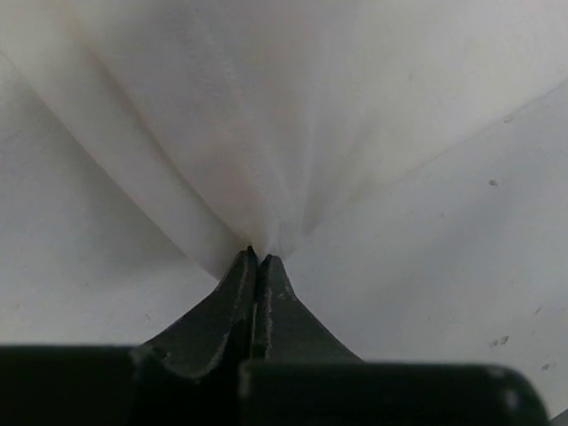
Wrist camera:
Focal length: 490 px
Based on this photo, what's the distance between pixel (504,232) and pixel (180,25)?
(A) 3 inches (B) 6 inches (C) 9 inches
(B) 6 inches

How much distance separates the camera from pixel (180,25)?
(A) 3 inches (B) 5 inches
(B) 5 inches

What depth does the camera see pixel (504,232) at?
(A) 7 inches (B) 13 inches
(A) 7 inches

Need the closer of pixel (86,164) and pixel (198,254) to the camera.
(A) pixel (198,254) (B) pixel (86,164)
(B) pixel (86,164)

